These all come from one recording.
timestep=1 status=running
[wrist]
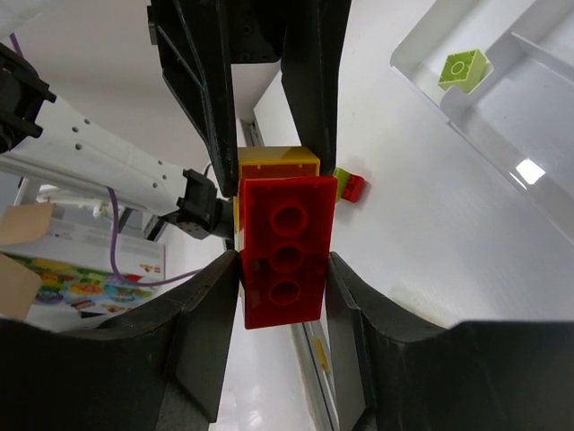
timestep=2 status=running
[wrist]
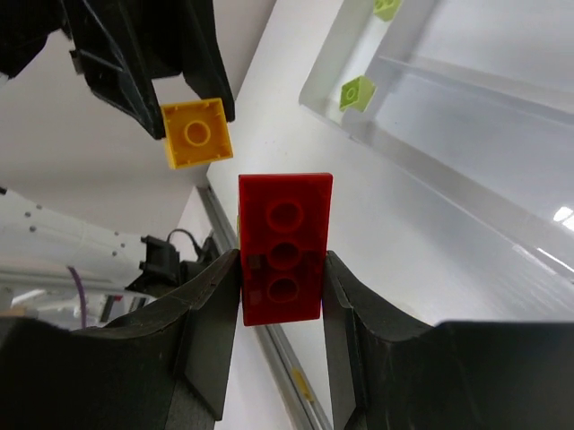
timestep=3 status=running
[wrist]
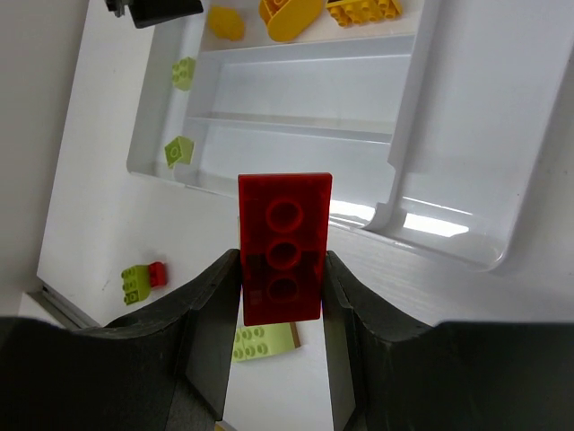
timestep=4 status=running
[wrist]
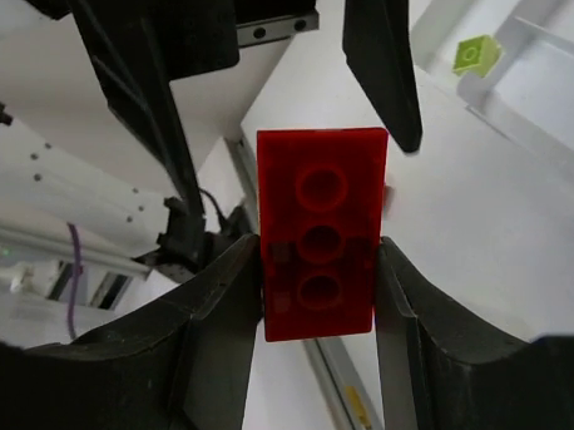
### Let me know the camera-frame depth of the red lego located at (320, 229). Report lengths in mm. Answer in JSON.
{"answer_mm": 131}

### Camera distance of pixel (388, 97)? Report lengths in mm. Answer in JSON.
{"answer_mm": 187}

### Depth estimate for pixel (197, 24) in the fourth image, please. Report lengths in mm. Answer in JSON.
{"answer_mm": 203}

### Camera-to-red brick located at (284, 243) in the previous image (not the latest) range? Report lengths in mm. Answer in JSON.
{"answer_mm": 128}

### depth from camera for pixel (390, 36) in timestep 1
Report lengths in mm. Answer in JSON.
{"answer_mm": 465}

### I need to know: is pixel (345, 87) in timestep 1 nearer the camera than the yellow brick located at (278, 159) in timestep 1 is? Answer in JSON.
{"answer": false}

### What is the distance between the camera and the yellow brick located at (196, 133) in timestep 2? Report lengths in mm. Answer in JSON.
{"answer_mm": 181}

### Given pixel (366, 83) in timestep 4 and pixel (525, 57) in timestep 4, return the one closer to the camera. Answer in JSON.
{"answer": "pixel (366, 83) in timestep 4"}

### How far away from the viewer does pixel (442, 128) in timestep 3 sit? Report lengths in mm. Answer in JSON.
{"answer_mm": 286}

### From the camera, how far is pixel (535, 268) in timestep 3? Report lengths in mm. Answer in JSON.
{"answer_mm": 243}

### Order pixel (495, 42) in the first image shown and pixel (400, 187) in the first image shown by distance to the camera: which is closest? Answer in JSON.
{"answer": "pixel (495, 42) in the first image shown"}

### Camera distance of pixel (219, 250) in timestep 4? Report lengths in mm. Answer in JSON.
{"answer_mm": 638}

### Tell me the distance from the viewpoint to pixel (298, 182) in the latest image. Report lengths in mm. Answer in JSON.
{"answer_mm": 121}

